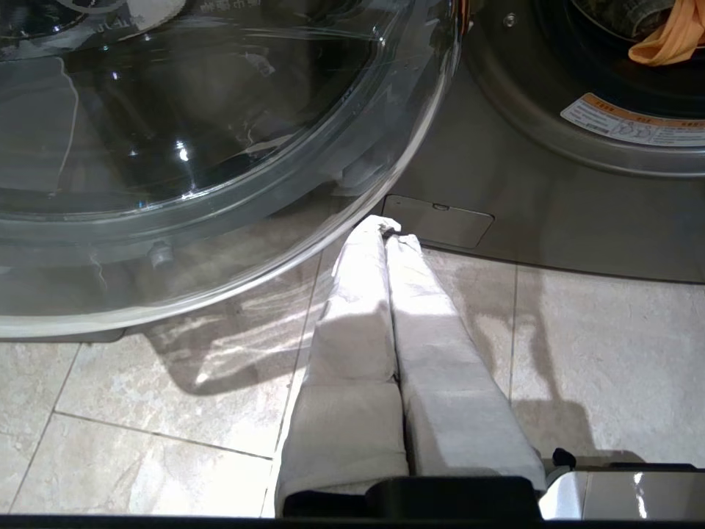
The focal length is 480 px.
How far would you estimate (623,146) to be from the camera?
576 mm

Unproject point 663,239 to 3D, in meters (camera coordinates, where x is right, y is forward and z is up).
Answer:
(0.453, 0.712, 0.037)

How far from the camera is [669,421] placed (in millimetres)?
750

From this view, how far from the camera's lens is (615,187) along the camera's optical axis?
61.4cm

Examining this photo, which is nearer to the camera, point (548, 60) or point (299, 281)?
point (548, 60)

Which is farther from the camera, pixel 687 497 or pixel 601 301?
pixel 601 301

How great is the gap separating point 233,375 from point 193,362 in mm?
68

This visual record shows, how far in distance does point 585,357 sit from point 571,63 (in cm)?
48.3

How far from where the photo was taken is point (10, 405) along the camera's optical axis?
2.333 feet

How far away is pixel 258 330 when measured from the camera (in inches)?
30.64

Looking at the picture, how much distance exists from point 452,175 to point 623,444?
1.599ft

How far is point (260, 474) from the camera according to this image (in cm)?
69.1

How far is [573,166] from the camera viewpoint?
1.923 feet

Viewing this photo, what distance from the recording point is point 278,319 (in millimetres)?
788

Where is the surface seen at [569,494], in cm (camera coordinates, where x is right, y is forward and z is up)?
(20.8, 46.2, -22.2)

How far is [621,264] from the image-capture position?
2.614ft

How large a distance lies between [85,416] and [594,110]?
2.642 feet

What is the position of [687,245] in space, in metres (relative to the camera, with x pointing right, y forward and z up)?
(0.493, 0.720, 0.029)

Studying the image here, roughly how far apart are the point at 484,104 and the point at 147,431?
0.644 m

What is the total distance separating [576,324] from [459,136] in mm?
422

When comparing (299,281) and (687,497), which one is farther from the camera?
(299,281)
